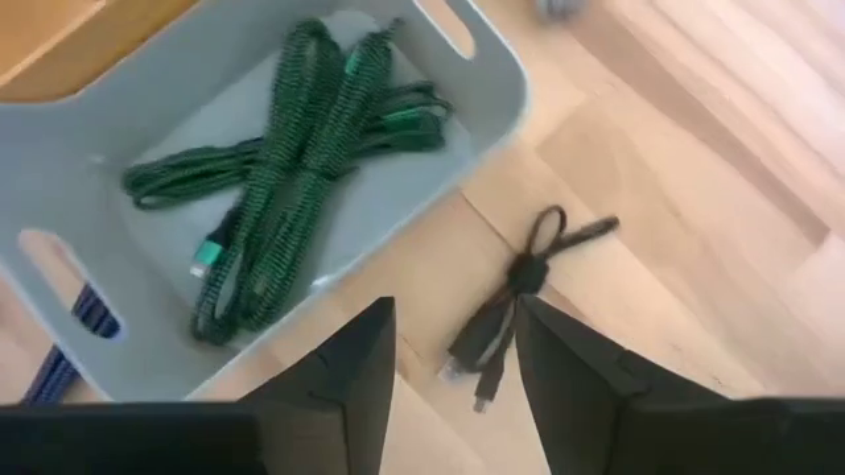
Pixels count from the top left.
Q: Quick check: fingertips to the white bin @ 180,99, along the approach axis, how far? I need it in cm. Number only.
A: 13.1
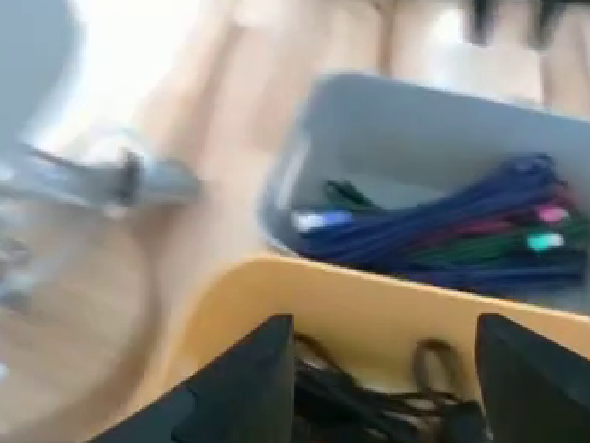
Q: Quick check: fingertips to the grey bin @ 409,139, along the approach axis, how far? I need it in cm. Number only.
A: 26.3
